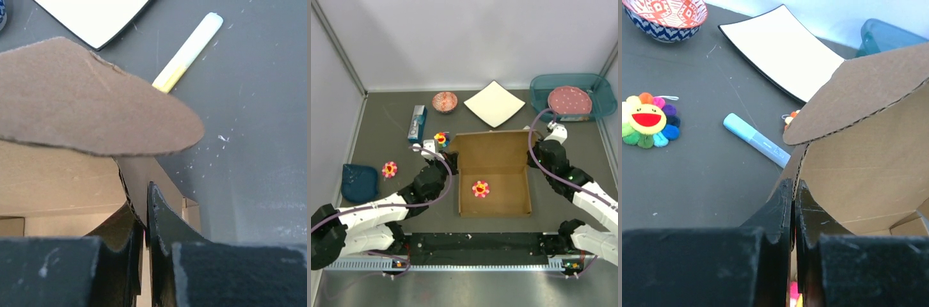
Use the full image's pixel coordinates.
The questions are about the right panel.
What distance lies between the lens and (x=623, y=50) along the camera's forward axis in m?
0.363

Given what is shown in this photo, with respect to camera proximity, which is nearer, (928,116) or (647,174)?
(928,116)

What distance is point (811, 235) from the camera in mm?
71

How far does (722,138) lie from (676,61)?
5.89 inches

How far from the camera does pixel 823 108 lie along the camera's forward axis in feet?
0.344

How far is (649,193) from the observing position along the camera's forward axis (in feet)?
0.921

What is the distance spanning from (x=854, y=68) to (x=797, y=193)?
63 millimetres

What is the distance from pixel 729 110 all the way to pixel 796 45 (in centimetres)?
23.7

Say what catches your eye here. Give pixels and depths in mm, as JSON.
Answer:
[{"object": "blue marker", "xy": [757, 140], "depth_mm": 355}]

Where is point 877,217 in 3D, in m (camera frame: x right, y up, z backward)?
(0.130, -0.081, -0.310)

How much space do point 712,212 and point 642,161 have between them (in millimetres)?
99

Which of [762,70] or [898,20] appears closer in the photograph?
[762,70]

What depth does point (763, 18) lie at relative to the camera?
513 mm

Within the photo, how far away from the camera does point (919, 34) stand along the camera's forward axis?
2.241 ft

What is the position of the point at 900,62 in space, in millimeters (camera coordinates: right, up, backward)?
(48, 35, -92)

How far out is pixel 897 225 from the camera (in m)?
0.356

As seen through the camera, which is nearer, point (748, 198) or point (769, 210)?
point (769, 210)

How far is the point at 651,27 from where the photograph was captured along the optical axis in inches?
13.59
